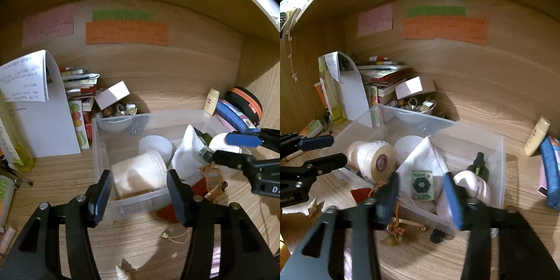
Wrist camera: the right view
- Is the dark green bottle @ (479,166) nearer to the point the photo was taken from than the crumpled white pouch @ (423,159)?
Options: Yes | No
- No
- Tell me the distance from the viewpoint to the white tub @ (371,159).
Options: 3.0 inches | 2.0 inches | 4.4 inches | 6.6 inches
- 6.6 inches
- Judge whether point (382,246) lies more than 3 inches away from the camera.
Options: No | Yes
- Yes
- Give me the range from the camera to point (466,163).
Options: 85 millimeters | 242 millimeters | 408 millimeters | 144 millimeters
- 242 millimeters
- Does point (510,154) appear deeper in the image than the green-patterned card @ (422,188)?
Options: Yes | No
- Yes
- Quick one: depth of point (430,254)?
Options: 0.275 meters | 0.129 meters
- 0.129 meters
